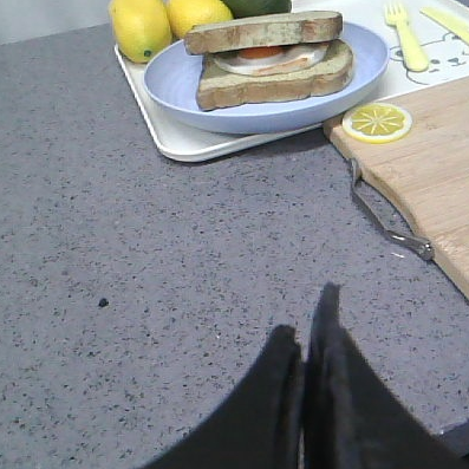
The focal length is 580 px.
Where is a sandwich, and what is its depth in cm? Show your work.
Pixel: (271, 58)
Edges: (202, 68), (350, 47)
Size in pixels = √((350 - 202)² + (68 - 47)²) = 149 px
Physical size ≈ 14.0 cm
Depth = focal length × physical size / size in pixels = 580 × 14.0 / 149 = 54.5 cm
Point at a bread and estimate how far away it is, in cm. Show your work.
Pixel: (221, 90)
Edges: (199, 83), (352, 65)
Size in pixels = √((352 - 199)² + (83 - 65)²) = 154 px
Physical size ≈ 13.7 cm
Depth = focal length × physical size / size in pixels = 580 × 13.7 / 154 = 51.6 cm
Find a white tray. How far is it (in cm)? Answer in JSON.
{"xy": [178, 141], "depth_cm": 50.3}
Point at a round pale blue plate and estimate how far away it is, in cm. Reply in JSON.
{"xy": [174, 70], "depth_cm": 56.1}
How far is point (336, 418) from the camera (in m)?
0.09
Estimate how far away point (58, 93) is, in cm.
58.9
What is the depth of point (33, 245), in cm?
42.0
